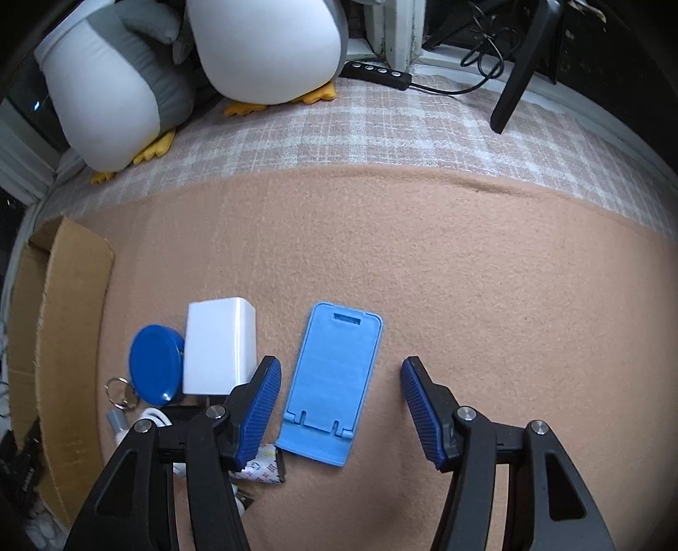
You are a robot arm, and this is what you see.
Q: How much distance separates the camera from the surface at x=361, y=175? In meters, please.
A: About 0.154 m.
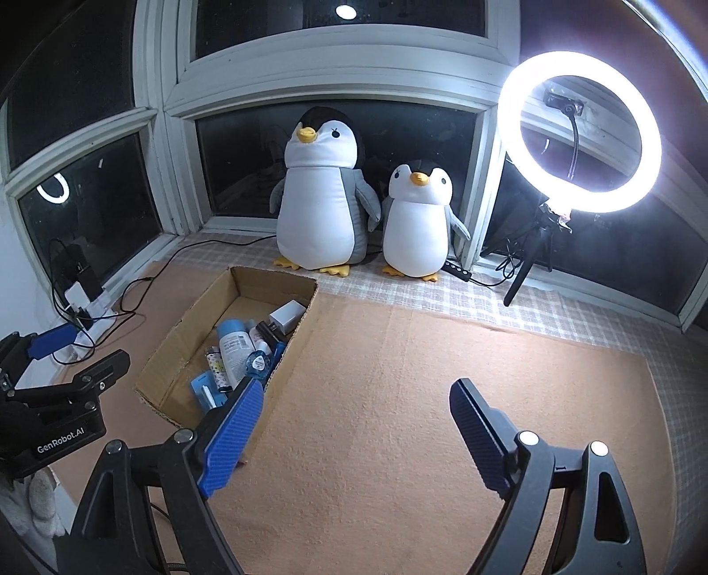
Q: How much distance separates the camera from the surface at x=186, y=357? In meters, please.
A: About 0.342 m.
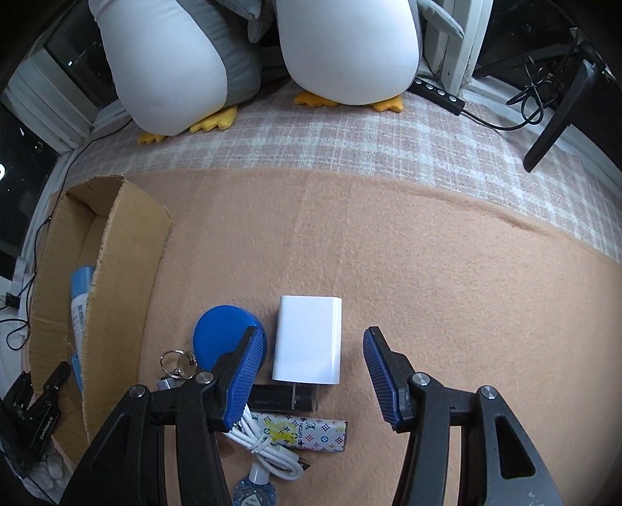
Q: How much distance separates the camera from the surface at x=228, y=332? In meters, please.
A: About 0.136 m.
